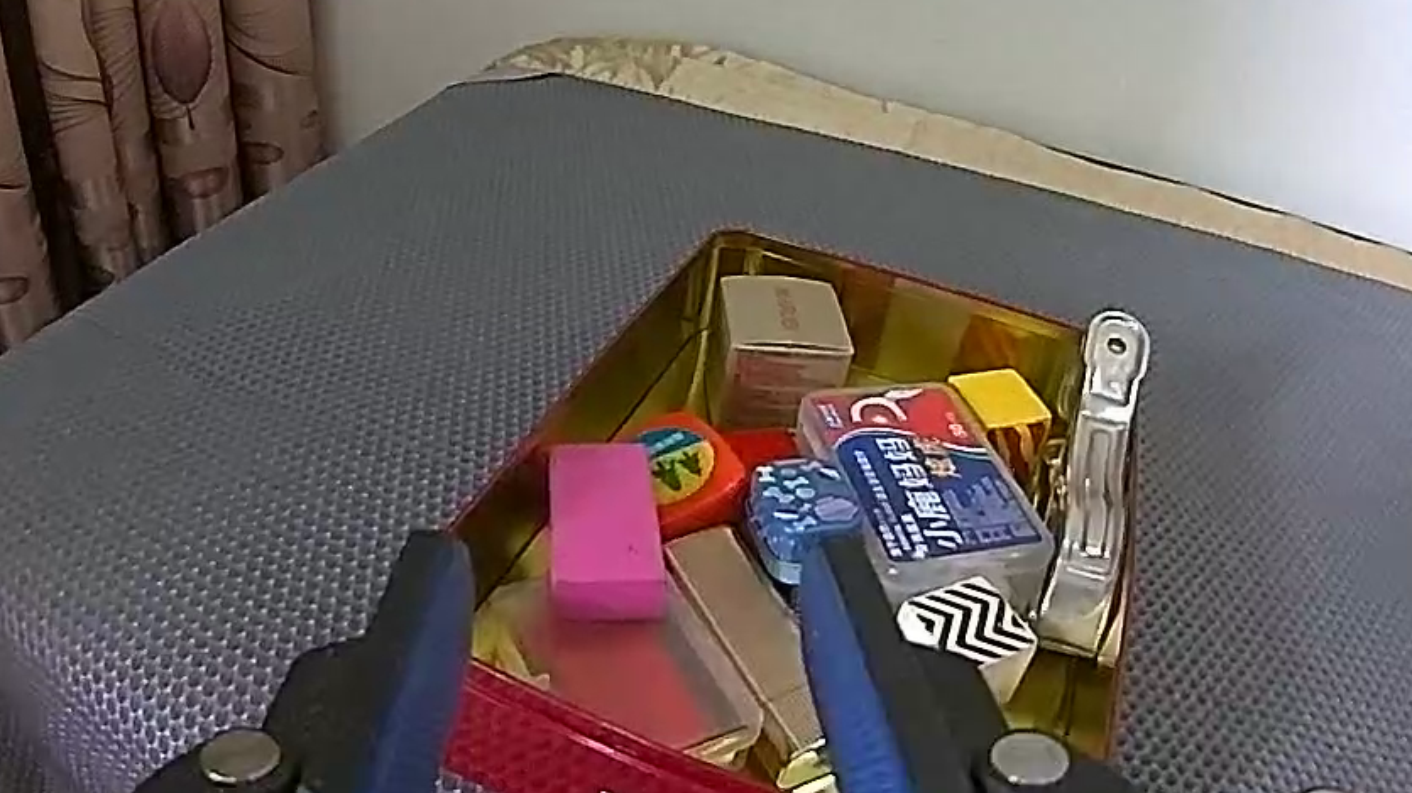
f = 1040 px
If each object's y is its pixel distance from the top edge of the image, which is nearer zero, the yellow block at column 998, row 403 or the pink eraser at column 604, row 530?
the yellow block
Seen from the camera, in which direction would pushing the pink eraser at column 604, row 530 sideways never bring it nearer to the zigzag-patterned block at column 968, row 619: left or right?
left
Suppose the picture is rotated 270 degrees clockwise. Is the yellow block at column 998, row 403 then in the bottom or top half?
top
